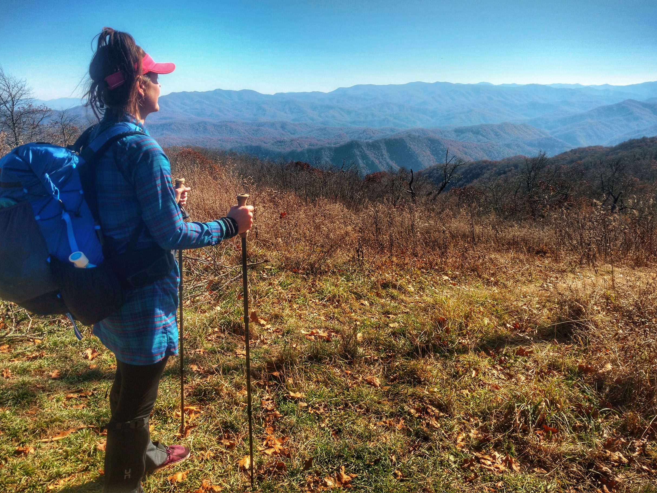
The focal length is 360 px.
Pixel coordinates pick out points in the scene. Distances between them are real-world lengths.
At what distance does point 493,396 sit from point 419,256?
3.77 metres

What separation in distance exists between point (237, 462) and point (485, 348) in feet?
8.41

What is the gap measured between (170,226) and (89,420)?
6.72 feet

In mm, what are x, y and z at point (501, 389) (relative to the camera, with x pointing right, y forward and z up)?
(1418, 2999, -1168)

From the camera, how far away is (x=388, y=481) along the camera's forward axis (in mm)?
2184

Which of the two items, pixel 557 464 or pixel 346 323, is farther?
pixel 346 323

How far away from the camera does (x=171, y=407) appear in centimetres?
269

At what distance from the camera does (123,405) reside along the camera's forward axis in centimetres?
154

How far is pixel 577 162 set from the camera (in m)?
44.1

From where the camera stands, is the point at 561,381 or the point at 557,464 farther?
the point at 561,381

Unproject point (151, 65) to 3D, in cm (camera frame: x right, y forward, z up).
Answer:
(-72, 147, 74)

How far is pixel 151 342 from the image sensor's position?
4.79ft

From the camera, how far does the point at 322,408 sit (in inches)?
110

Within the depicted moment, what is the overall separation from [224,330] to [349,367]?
1441 millimetres

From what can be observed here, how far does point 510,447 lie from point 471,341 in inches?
49.8

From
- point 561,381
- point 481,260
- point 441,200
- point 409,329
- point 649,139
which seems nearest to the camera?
point 561,381

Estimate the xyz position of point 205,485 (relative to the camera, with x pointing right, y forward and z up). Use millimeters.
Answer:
(-719, 2122, -1396)

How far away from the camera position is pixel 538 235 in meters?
8.20

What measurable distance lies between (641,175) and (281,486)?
41045 mm

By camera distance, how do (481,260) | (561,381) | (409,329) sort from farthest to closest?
(481,260) > (409,329) > (561,381)

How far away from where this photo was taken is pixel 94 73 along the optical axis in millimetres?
1379

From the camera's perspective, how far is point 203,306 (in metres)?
4.33
